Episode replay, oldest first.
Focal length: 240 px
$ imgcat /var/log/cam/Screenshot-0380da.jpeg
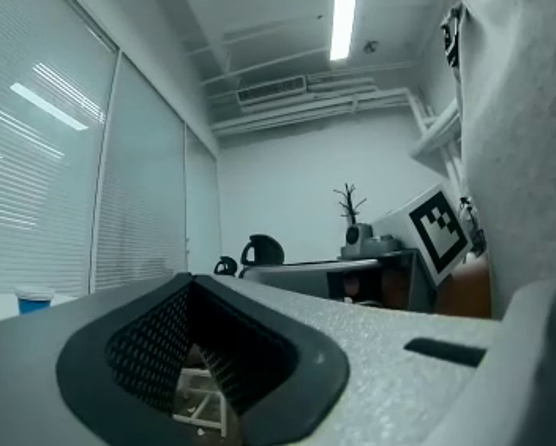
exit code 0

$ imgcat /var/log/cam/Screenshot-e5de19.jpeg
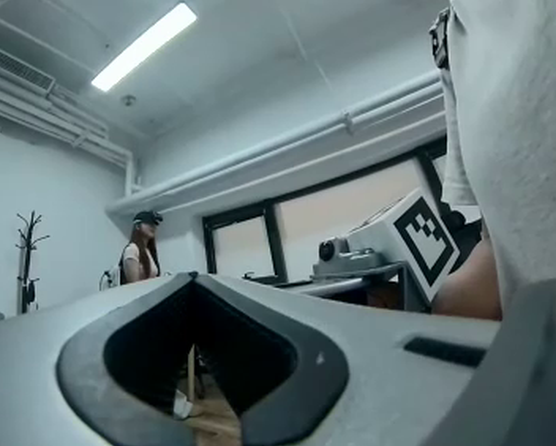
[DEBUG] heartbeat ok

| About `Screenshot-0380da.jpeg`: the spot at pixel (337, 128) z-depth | 3.52 m |
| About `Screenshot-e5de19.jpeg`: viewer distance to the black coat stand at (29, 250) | 1.67 m |
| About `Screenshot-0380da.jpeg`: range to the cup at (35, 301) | 0.30 m |
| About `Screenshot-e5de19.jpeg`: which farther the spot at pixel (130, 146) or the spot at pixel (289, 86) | The spot at pixel (130, 146) |
